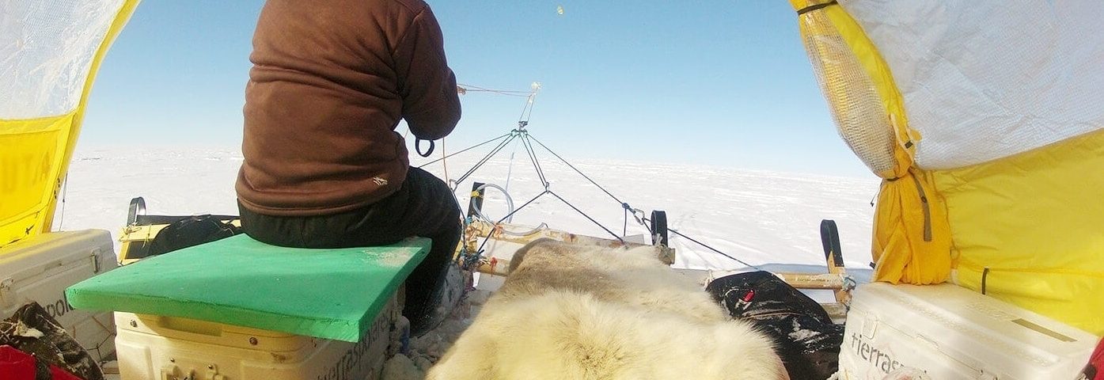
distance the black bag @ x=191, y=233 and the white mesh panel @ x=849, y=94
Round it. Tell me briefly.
About 2.2 m, straight-line.
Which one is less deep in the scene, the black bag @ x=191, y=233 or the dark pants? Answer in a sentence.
That's the dark pants.
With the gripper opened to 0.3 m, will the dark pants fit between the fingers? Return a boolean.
False
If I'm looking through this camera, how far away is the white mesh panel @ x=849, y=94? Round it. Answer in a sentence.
I'd estimate 1.3 m.
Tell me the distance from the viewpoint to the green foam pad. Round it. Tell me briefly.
About 1.1 m.
